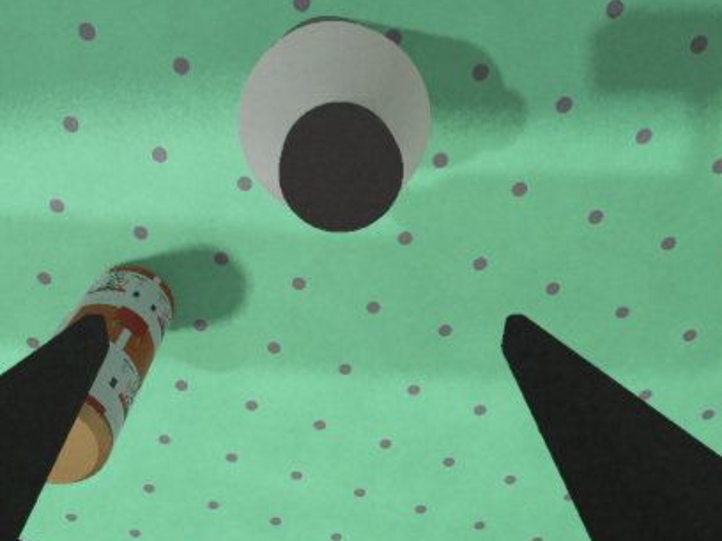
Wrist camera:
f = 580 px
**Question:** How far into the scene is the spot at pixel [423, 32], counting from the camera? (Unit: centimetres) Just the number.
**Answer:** 30.5

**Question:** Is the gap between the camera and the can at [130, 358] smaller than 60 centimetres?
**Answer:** Yes.

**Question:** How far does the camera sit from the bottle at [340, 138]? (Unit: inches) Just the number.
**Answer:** 5.3

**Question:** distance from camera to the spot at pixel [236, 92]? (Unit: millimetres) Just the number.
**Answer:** 310

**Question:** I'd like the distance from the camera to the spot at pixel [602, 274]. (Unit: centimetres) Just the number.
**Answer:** 37.4

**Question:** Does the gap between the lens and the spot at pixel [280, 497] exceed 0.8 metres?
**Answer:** No.

